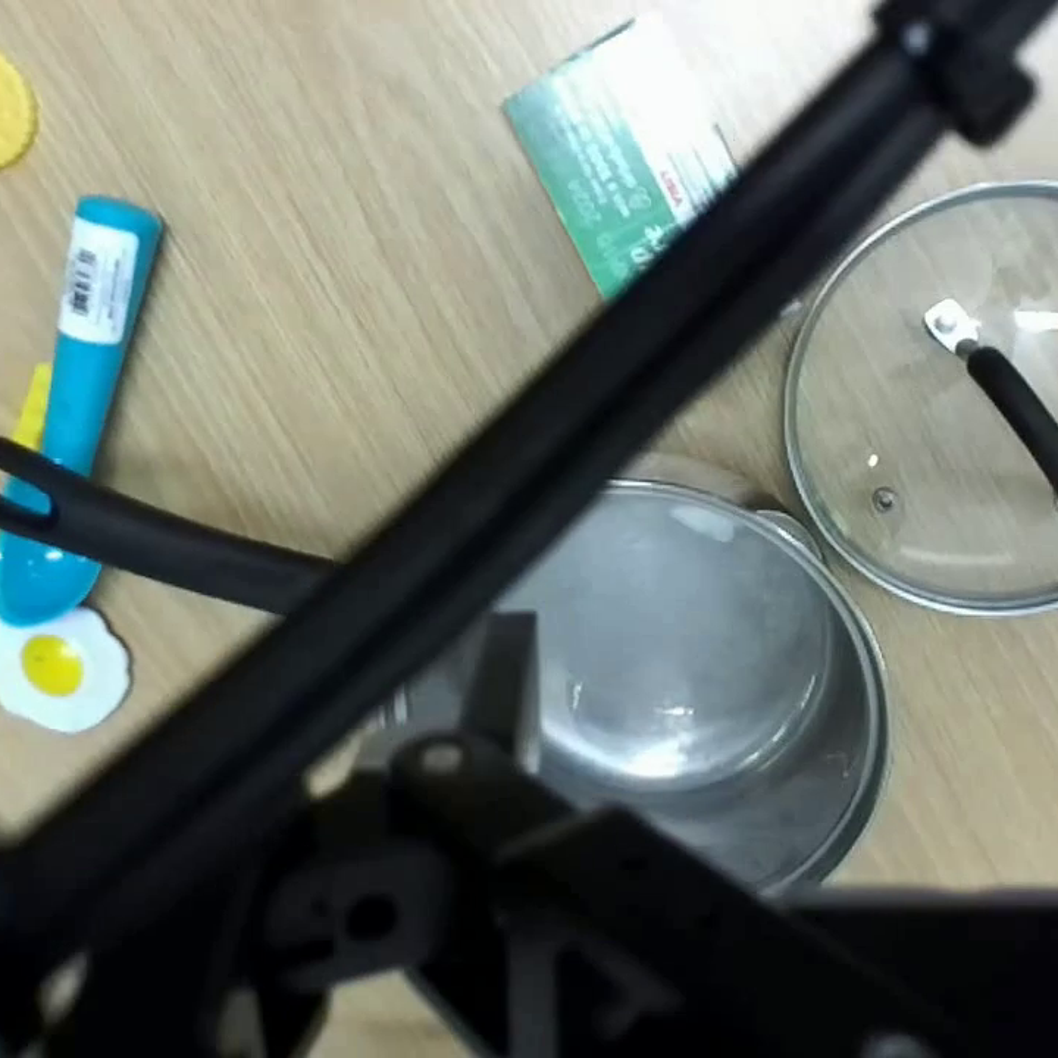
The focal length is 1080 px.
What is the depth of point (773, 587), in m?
0.447
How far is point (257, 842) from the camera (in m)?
0.097
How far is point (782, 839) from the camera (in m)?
0.421
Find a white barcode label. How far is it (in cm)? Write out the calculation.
Pixel: (103, 247)
Endpoints: (88, 342), (107, 227)
Span in pixels = √((107 - 88)² + (342 - 227)²) = 117 px
True span ≈ 4.5 cm
Distance from the camera = focal length · true span / span in pixels = 1080 · 4.5 / 117 = 41.5 cm
